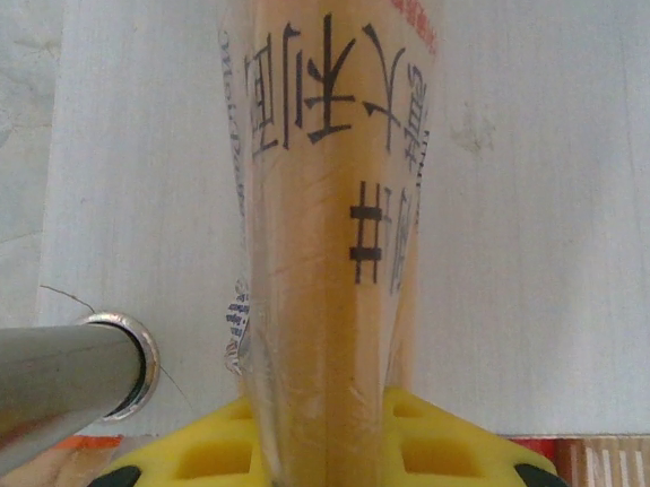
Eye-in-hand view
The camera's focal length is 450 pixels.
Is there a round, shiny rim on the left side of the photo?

Yes, at the lower left.

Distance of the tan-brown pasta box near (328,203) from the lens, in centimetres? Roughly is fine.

6 cm

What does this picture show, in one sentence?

A clear-wrapped, tan-yellow package with dark printed characters sits between yellow gripper fingers over a pale grey surface, with a metallic cylinder at the left.

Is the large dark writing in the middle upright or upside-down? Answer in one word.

Upside-down

